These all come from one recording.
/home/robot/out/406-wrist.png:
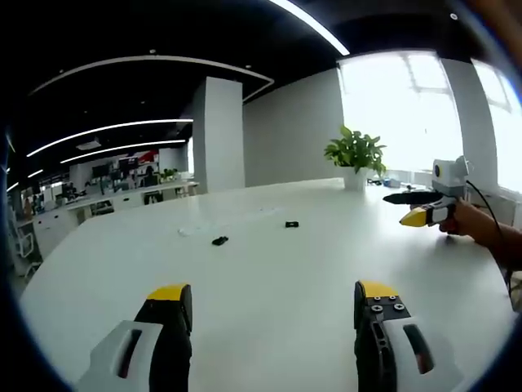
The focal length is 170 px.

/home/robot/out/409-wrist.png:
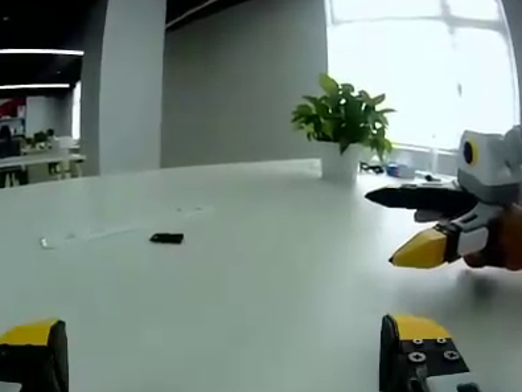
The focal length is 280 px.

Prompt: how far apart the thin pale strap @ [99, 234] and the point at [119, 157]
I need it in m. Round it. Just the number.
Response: 2.4

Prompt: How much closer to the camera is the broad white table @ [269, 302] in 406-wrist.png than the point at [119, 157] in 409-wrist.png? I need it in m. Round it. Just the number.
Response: 2.3

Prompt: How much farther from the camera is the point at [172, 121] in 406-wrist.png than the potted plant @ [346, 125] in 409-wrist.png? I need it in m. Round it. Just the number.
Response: 3.2

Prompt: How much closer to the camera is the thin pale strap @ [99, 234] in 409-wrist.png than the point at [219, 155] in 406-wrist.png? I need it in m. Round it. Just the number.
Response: 2.2

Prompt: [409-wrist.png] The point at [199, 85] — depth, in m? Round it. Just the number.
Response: 3.2

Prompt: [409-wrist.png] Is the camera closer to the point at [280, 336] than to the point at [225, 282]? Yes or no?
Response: yes

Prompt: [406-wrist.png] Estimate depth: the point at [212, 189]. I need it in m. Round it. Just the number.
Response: 2.6

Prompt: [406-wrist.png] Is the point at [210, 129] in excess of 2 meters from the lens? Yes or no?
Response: yes

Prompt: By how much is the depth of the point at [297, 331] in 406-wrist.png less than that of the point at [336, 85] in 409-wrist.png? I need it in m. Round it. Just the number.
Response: 0.8

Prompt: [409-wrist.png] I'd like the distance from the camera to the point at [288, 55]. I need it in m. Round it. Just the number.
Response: 2.5

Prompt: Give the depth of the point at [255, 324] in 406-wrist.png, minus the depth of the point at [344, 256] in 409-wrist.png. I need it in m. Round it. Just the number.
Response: -0.2

